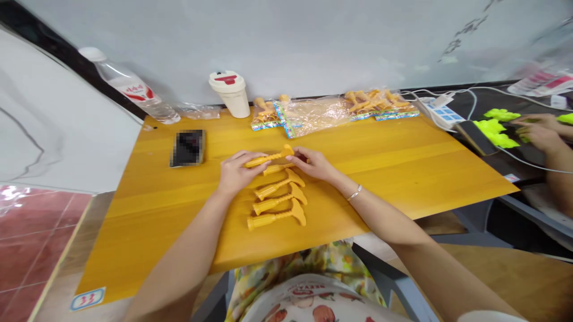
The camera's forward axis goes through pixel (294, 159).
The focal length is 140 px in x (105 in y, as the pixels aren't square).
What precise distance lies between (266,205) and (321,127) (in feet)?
1.124

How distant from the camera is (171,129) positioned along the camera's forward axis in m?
0.447

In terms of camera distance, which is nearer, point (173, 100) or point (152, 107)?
point (152, 107)

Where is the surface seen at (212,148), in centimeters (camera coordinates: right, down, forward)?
(-24.3, -4.5, 41.7)

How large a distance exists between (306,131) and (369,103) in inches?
10.54

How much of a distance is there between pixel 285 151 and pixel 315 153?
0.063 m

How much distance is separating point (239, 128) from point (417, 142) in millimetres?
572

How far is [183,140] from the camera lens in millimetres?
453

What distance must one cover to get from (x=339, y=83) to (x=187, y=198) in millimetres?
1243

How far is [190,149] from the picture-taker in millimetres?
441

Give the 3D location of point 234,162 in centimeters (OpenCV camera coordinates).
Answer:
(-11.4, 0.7, 26.5)

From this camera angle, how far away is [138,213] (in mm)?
298

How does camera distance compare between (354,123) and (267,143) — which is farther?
(354,123)

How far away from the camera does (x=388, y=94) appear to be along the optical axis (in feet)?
1.740

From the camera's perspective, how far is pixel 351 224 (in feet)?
1.019

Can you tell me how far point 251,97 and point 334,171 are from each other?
447 mm

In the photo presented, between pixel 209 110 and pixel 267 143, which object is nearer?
pixel 267 143

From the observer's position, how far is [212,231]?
0.847 ft

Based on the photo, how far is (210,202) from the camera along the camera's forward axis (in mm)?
260

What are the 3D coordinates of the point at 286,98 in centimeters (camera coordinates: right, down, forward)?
(-3.0, -28.0, 49.0)

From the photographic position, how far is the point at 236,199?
0.334m
